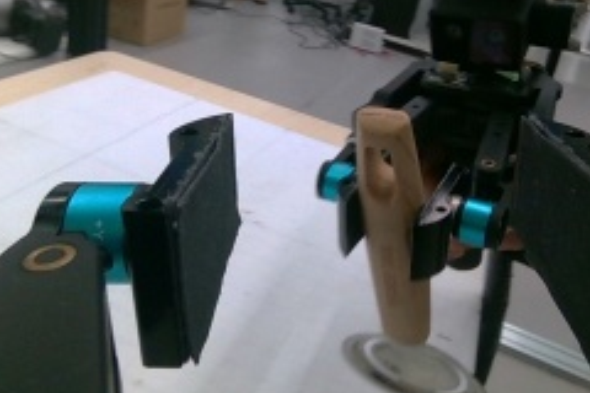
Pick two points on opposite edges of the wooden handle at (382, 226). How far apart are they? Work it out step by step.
True size ≈ 1.7 cm
Edge pixels: (364, 229), (413, 222)
Size in pixels = √((413 - 364)² + (229 - 222)²) = 49 px
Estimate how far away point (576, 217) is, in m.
0.080
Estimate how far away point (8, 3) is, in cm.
222.6
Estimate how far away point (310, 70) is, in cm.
278.3
